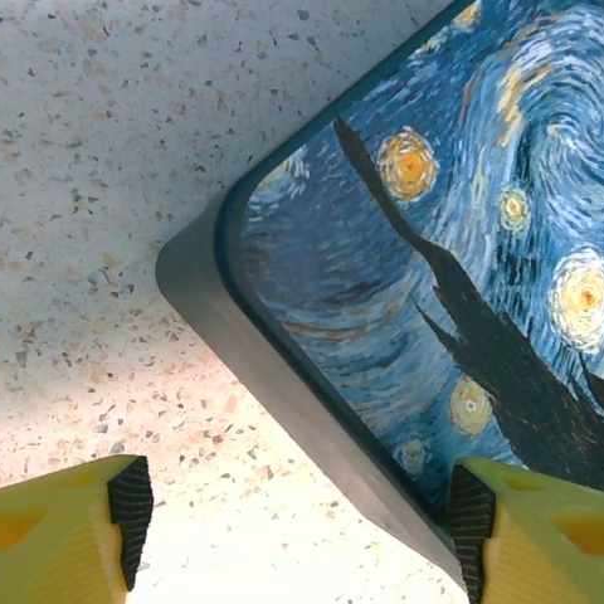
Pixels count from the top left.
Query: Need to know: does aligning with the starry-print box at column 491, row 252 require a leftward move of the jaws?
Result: No.
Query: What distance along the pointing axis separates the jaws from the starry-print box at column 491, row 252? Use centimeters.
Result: About 2.3 centimeters.
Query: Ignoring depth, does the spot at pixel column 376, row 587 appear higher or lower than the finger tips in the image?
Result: Lower.
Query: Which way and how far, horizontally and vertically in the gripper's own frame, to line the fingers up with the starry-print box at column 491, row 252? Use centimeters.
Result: 3.8 centimeters right, 3.8 centimeters up.
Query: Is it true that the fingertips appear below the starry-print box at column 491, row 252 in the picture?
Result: Yes.
